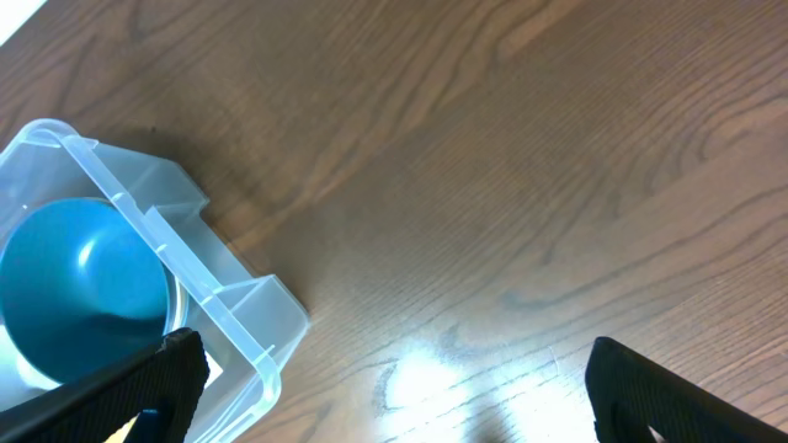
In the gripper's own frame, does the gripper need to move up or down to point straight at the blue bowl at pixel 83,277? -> Down.
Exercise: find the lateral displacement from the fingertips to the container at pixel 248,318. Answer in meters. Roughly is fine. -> 0.11 m left.
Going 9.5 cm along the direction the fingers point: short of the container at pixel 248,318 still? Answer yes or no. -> Yes.
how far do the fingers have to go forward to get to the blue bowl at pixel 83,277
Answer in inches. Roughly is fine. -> Approximately 11 in.
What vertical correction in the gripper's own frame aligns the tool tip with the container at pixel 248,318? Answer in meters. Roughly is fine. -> 0.13 m down.
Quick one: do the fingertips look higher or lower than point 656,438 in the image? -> Higher.
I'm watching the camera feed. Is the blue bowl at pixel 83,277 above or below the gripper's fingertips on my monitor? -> Above.
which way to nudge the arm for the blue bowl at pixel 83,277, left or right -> Left.
